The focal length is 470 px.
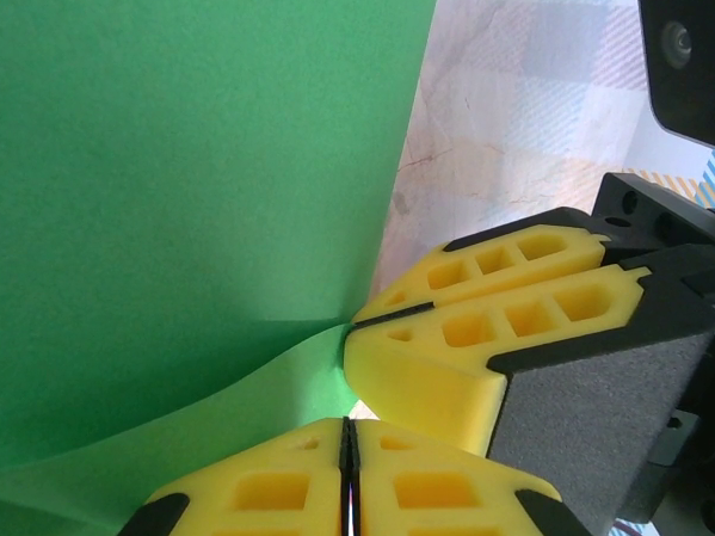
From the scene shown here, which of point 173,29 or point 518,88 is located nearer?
point 173,29

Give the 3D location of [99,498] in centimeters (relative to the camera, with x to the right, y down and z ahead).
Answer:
(-3.6, 3.2, 6.3)

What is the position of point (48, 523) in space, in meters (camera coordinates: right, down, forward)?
(-0.043, 0.036, 0.064)

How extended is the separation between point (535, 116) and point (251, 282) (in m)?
0.161

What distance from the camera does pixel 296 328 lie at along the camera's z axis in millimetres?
103

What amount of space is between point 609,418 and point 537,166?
6.39 inches

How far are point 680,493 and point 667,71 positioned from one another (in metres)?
0.098

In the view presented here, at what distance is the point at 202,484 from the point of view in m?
0.065

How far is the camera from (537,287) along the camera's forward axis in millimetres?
103

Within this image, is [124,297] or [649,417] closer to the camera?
[124,297]

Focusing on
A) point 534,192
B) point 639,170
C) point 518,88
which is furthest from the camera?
point 639,170

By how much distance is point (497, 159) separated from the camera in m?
0.176

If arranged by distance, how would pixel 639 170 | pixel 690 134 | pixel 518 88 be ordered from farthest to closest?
pixel 639 170 > pixel 518 88 > pixel 690 134

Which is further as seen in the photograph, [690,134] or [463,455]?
[690,134]

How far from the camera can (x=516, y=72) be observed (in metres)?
0.163

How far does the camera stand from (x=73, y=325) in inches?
2.38

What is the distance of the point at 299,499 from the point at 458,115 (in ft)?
0.362

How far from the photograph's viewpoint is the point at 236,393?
0.082 metres

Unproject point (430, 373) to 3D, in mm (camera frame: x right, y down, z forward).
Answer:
(14, 21, 93)

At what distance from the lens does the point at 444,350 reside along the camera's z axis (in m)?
0.095

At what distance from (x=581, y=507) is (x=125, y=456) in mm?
92

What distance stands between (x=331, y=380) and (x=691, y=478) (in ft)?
0.274

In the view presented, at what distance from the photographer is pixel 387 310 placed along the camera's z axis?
11.2cm
